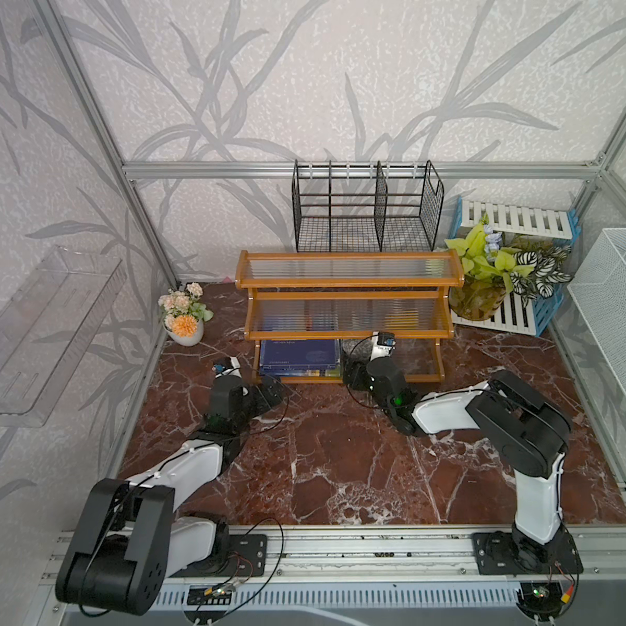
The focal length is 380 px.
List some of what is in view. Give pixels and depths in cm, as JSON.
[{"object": "flower pot with orange flowers", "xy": [184, 317], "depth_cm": 99.7}, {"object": "green potted plant", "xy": [481, 291], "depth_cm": 107.3}, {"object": "black wire rack", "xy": [338, 206], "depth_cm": 107.1}, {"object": "white slatted crate blue frame", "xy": [516, 225], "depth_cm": 98.7}, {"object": "variegated dark leaf plant", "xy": [545, 258], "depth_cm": 91.3}]
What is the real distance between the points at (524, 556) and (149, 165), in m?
1.15
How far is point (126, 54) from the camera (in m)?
0.78
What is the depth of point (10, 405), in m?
0.67
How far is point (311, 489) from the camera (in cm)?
83.7
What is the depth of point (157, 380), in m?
1.01
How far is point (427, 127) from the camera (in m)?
0.91
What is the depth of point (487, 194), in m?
1.05
